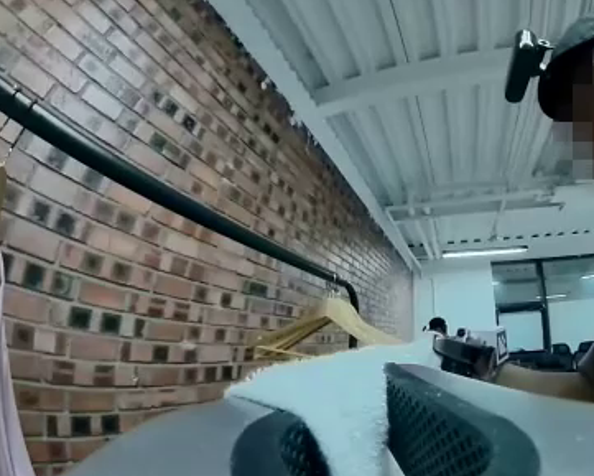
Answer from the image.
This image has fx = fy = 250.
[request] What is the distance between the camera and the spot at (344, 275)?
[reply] I'd estimate 1653 mm.
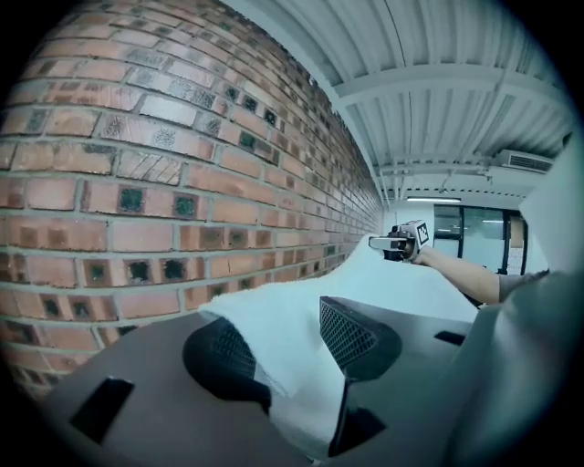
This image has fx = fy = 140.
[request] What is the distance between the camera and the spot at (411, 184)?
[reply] I'd estimate 2547 mm.
